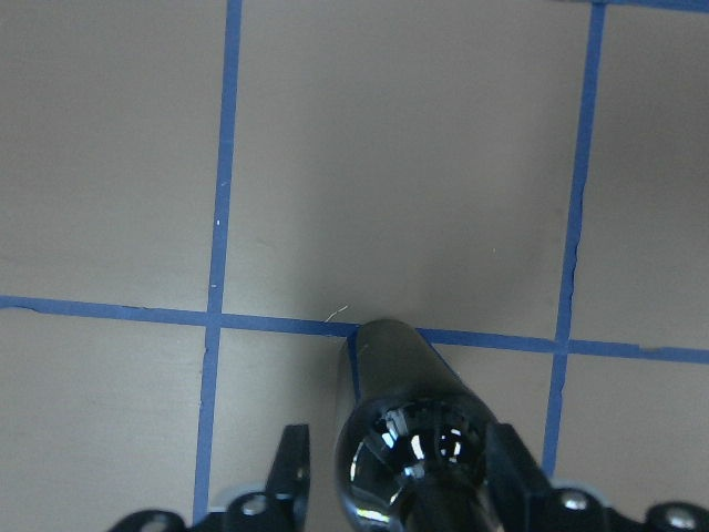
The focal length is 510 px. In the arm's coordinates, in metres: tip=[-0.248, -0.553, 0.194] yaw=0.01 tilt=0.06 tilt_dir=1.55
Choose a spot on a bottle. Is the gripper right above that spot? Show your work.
Bottle: pixel (410, 454)
Going straight down, the gripper lands at: (391, 424)
Error right in the image ≈ 0.006 m
Error up in the image ≈ -0.007 m
Image right, in the arm's axes = (cos(yaw), sin(yaw)) = (cos(0.01), sin(0.01)) = (1.000, 0.010)
Image up, in the arm's axes = (-sin(yaw), cos(yaw)) = (-0.010, 1.000)
Move = error right × image right + error up × image up = 0.006 × (1.000, 0.010) + (-0.007) × (-0.010, 1.000) = (0.006, -0.007) m
Goal = tip + move = (-0.248, -0.553) + (0.006, -0.007) = (-0.242, -0.560) m
Distance to move = √(0.006² + (-0.007)²) = 0.009 m
Lined up (within 0.02 m)? 0.009 < 0.02, so yes
